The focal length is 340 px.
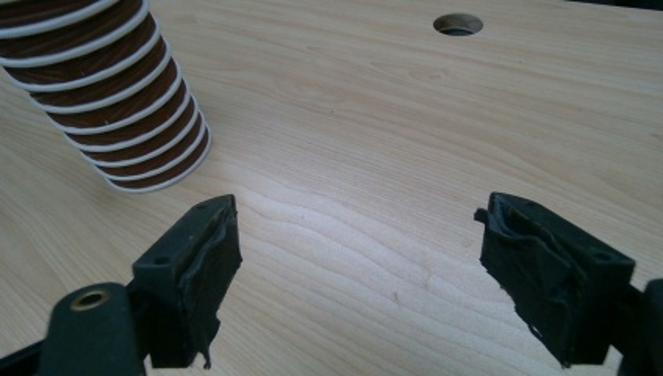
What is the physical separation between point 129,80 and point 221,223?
15.5cm

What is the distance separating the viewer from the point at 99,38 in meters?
0.174

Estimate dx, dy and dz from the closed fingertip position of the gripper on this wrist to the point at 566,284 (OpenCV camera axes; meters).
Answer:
(0.039, 0.013, -0.044)

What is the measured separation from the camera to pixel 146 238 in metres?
0.219

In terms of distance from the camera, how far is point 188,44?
381 millimetres

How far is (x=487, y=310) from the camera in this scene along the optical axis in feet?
0.558

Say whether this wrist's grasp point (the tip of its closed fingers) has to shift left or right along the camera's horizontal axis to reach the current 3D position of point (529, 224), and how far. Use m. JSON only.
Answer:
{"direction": "right", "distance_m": 0.038}

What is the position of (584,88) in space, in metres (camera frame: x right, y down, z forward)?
(0.201, -0.078, 0.267)

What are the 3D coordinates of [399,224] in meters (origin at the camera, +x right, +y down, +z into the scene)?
(0.042, 0.023, 0.207)

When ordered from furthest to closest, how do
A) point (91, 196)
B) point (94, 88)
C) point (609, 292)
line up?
1. point (91, 196)
2. point (94, 88)
3. point (609, 292)

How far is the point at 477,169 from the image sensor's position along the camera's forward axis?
0.227 metres

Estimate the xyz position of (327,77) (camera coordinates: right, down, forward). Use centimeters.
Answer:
(-0.3, -10.1, 31.3)

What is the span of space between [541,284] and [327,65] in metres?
0.291

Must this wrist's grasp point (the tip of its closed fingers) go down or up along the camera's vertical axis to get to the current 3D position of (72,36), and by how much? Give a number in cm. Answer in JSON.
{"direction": "up", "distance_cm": 8.2}

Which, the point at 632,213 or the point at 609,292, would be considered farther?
the point at 632,213

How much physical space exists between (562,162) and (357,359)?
18.3 cm

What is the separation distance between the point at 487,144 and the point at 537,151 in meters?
0.032

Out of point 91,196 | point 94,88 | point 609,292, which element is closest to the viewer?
point 609,292

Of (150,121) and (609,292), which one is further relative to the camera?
(150,121)

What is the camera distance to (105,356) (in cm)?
4.9

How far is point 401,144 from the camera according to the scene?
9.80 inches

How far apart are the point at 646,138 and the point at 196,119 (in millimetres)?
315

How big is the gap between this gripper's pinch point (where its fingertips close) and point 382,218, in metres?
0.102

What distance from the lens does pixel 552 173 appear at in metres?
0.219

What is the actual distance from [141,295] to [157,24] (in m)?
0.202

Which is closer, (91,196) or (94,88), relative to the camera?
(94,88)

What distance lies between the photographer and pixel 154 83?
20.8 cm
